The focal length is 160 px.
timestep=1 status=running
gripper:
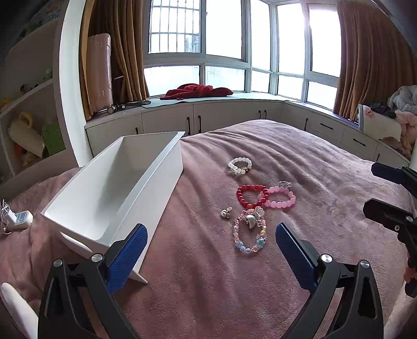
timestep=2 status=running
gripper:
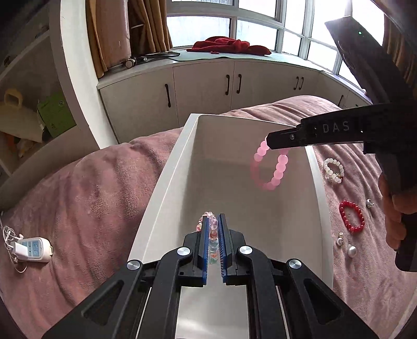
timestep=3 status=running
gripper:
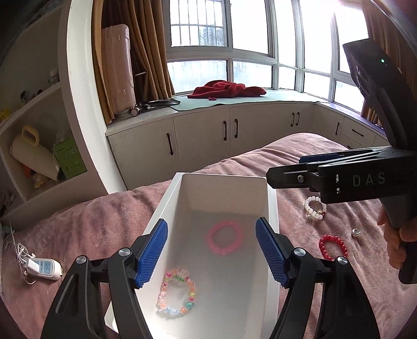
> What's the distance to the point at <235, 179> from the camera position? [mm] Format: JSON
{"value_mm": 286}
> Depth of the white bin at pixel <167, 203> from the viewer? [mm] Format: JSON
{"value_mm": 249}
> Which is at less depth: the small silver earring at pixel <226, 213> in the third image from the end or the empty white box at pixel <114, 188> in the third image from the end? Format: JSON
{"value": "small silver earring"}
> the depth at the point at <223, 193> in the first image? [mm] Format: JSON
{"value_mm": 320}
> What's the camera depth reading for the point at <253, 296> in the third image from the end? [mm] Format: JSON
{"value_mm": 151}
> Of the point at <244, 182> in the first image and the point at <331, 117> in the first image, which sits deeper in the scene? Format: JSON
{"value": "point at <331, 117> in the first image"}
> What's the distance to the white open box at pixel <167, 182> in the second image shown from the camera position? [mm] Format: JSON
{"value_mm": 160}
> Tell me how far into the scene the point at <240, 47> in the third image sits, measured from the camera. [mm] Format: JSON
{"value_mm": 1232}
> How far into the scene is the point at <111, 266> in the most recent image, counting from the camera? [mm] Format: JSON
{"value_mm": 63}
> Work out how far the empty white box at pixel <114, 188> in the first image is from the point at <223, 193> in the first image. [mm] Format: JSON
{"value_mm": 255}
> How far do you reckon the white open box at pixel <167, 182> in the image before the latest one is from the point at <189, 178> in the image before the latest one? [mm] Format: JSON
{"value_mm": 65}
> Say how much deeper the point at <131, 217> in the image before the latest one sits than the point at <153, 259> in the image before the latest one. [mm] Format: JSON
{"value_mm": 95}
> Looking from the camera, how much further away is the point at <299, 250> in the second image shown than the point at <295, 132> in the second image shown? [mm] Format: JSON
{"value_mm": 27}
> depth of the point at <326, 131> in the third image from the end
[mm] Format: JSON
{"value_mm": 1138}
